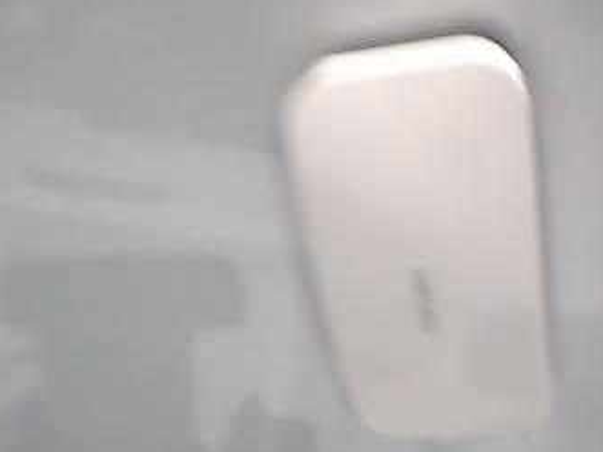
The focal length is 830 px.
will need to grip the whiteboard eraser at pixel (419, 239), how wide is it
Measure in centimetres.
About 6.5 centimetres.
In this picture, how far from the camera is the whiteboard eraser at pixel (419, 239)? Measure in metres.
About 0.230 metres.
